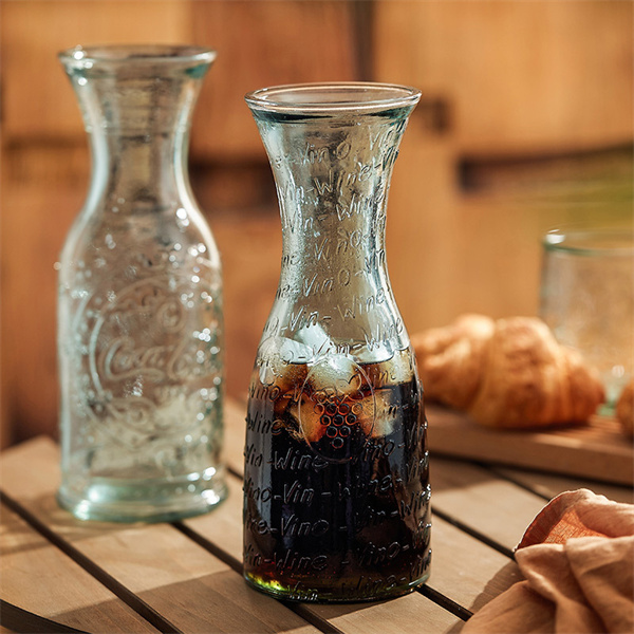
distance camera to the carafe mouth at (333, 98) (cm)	79.2
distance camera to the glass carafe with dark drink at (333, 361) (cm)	76.5
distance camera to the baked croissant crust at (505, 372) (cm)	99.0
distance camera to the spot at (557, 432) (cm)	99.9
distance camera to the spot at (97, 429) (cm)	91.5
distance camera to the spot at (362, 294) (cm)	76.8
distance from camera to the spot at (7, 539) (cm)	88.1
